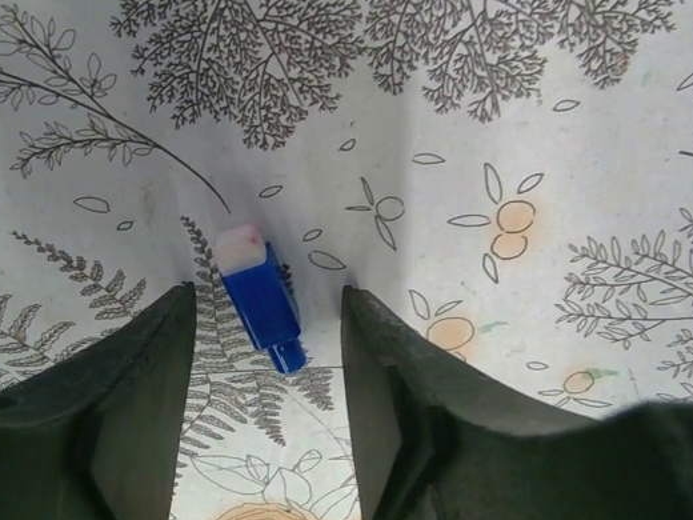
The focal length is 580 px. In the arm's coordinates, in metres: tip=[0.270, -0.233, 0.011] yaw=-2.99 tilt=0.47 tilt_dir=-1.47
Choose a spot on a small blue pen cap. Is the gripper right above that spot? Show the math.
Small blue pen cap: at (265, 307)
Where the gripper would land: (270, 302)
Error right in the picture ≈ -0.001 m
Error up in the picture ≈ 0.000 m
Picture right, in the arm's axes = (cos(yaw), sin(yaw)) = (cos(-2.99), sin(-2.99)) = (-0.989, -0.151)
Picture up, in the arm's axes = (-sin(yaw), cos(yaw)) = (0.151, -0.989)
Move = error right · picture right + error up · picture up = -0.001 · (-0.989, -0.151) + 0.000 · (0.151, -0.989) = (0.001, 0.000) m
New position = tip + move = (0.270, -0.233) + (0.001, 0.000) = (0.271, -0.233) m
Distance to move = √(0.001² + 0.000²) = 0.001 m
Lined up (within 0.02 m)? 0.001 < 0.02, so yes
